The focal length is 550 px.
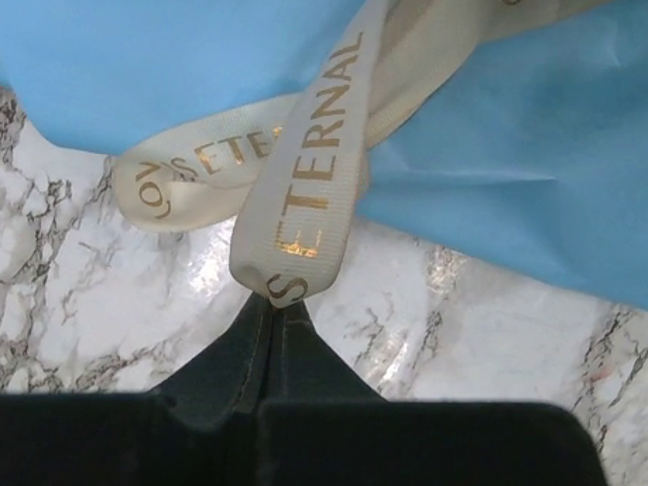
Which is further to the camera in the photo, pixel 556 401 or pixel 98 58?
pixel 556 401

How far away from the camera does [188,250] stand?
25.5 cm

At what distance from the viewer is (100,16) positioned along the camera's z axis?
14.6 cm

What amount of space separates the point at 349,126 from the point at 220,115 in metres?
0.050

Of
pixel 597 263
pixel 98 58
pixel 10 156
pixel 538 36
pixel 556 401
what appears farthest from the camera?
pixel 556 401

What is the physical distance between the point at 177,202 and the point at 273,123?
0.124ft

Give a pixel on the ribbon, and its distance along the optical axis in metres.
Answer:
[319,166], 0.121 metres

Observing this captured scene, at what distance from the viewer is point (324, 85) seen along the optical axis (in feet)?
0.426

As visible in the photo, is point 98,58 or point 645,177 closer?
point 98,58

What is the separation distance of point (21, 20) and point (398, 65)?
0.101 metres

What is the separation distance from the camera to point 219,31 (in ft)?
0.505

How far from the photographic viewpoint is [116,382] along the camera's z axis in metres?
0.278

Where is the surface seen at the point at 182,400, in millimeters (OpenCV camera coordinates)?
(-19, 21, 74)

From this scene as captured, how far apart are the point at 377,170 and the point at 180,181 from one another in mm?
61

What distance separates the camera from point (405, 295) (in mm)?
256

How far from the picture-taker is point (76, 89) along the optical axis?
0.152 m

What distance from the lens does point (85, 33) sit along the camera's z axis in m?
0.147

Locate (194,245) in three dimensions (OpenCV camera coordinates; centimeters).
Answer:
(-6.0, 0.1, 25.4)
